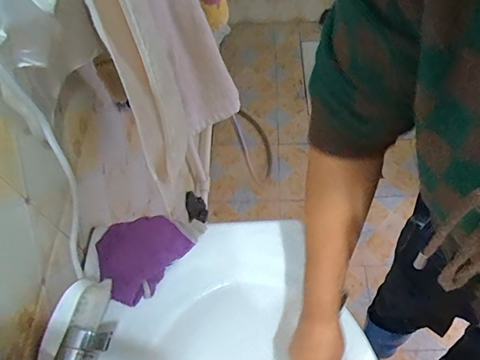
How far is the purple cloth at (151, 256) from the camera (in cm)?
57.9
